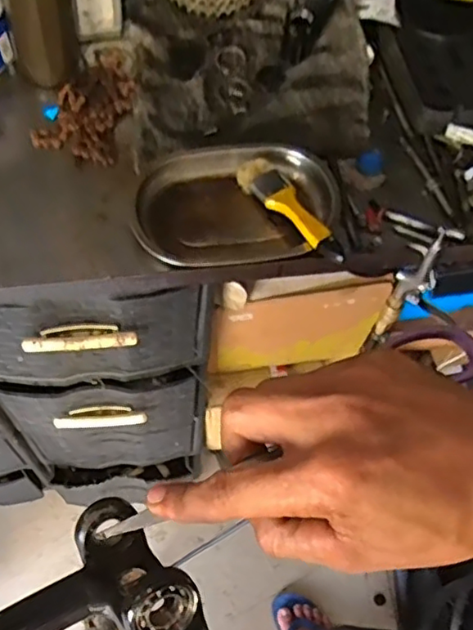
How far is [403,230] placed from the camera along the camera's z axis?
28.54 inches

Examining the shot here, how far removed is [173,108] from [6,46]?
0.677ft

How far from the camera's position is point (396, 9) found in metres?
0.82

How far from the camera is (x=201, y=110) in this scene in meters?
0.80

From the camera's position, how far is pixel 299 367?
109.9 cm

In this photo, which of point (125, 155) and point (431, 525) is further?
point (125, 155)

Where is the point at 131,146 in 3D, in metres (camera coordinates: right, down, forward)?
(-0.126, -0.187, 0.761)

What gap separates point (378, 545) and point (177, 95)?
2.228ft

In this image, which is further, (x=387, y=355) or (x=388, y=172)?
(x=388, y=172)

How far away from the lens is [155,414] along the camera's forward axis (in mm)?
944

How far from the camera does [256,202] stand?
731 mm

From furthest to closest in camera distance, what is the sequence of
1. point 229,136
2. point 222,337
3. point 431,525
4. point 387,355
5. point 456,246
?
point 222,337
point 229,136
point 456,246
point 387,355
point 431,525

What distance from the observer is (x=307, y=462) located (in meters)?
0.23

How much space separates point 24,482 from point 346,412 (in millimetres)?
1164

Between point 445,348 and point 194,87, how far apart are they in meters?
0.68

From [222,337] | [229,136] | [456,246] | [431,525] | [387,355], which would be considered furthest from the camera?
[222,337]

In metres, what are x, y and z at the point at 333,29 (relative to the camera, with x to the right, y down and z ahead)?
(0.110, -0.330, 0.856)

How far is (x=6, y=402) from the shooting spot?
89.2cm

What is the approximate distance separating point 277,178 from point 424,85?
0.582 feet

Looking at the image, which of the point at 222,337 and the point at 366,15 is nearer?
the point at 366,15

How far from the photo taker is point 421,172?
77.0cm

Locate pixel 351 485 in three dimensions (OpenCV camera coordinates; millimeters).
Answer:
(43, 65, 226)
